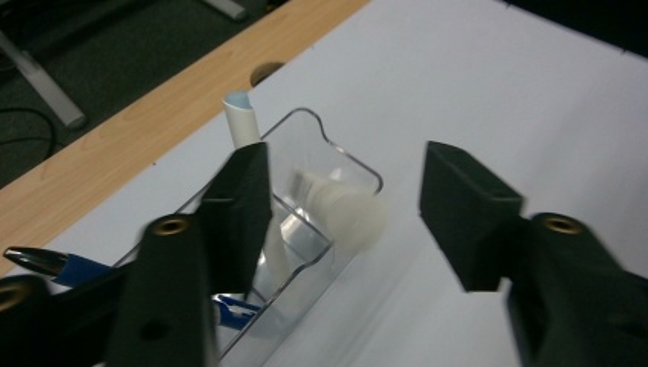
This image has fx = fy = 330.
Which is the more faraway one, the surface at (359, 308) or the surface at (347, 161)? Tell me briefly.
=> The surface at (359, 308).
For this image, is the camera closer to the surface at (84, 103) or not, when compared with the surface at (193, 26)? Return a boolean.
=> True
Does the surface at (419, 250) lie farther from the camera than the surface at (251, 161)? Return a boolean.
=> True
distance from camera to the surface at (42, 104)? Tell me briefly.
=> Its depth is about 49.5 inches.
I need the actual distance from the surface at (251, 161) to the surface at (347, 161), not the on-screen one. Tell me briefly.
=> approx 3.7 inches
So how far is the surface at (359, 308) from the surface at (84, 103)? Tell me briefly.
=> My estimate is 56.2 inches.
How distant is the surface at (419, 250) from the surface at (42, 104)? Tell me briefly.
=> Roughly 61.8 inches in a straight line.
